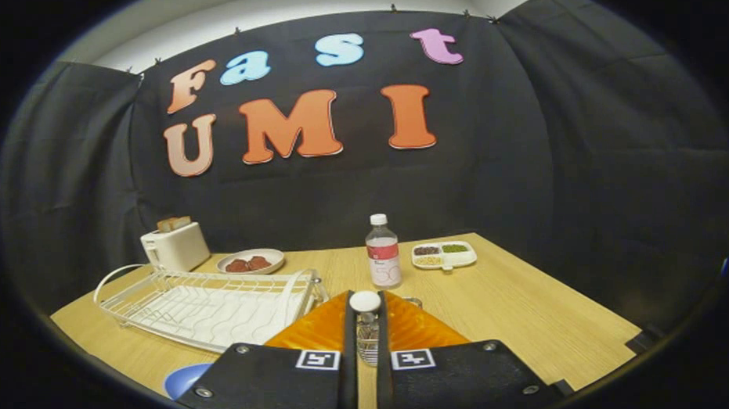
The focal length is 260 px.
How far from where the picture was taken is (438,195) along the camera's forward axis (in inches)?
31.31

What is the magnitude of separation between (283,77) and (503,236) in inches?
38.69

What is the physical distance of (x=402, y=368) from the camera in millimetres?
63

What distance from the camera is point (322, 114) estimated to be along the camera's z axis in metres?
0.748

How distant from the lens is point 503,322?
0.336 meters

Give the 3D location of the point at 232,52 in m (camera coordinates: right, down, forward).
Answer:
(-0.495, -0.665, 0.711)

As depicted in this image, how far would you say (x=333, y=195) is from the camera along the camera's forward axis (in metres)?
0.791

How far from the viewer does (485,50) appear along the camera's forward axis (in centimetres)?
68.3

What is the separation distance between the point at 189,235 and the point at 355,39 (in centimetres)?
89.9

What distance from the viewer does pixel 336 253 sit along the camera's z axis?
2.390ft

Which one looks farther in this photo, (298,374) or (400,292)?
(400,292)

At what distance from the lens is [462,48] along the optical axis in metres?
0.703

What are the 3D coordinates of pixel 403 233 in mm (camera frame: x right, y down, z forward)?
(126, 107, 813)

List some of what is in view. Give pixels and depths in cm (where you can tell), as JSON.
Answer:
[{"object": "small wire basket", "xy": [368, 342]}, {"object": "wooden desk", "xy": [524, 321], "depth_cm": 32.3}, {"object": "white spoon handle", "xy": [365, 301], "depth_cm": 12.3}]

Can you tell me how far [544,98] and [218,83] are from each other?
117.6 centimetres

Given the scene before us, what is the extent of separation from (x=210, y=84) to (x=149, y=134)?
0.356m

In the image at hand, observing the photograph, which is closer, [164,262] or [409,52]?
[164,262]

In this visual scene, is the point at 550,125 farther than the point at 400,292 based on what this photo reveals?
Yes
